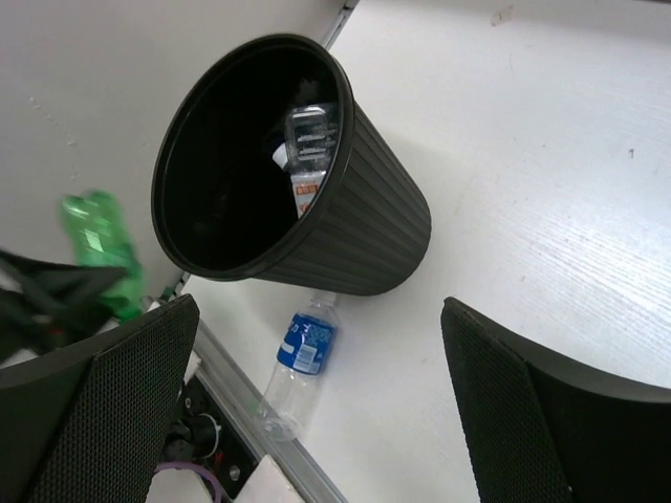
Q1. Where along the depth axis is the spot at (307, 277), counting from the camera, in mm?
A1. 391 millimeters.

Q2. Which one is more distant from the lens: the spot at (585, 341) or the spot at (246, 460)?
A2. The spot at (246, 460).

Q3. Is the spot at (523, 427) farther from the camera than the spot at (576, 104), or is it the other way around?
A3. The spot at (576, 104).

